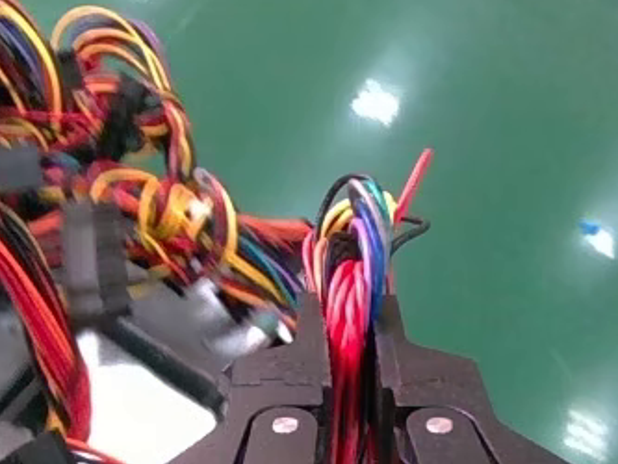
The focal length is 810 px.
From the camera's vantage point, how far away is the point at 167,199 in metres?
0.264

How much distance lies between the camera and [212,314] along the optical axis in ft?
0.950

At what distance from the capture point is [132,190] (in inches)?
10.41

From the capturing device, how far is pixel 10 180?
24.3cm
